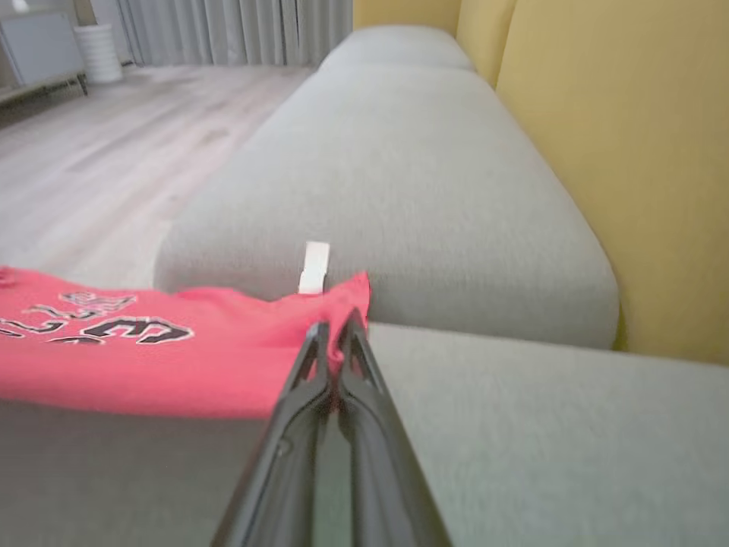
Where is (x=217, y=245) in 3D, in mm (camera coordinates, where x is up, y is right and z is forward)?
(32, -169, 423)

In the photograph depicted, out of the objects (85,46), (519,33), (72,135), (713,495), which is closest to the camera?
(713,495)

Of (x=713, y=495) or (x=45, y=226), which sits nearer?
(x=713, y=495)

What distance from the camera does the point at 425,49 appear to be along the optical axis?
1.489 meters

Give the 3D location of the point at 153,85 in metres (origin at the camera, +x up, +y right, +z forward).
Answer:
(1.328, -1.483, 2.595)

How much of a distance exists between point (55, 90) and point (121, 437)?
3368 millimetres

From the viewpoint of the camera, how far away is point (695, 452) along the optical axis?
0.217 meters

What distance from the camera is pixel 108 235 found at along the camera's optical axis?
1044mm

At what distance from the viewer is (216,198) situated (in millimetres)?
488

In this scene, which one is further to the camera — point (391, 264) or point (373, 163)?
point (373, 163)

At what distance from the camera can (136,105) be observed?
2149mm

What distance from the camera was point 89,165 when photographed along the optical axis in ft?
4.751

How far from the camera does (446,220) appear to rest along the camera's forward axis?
0.452m

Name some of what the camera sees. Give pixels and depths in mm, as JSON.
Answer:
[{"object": "small white tag", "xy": [315, 267], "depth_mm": 401}]

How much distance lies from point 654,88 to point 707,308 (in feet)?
0.867

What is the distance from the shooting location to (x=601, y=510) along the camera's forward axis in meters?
0.181

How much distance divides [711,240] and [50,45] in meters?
2.974

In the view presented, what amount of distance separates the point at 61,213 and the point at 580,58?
56.52 inches
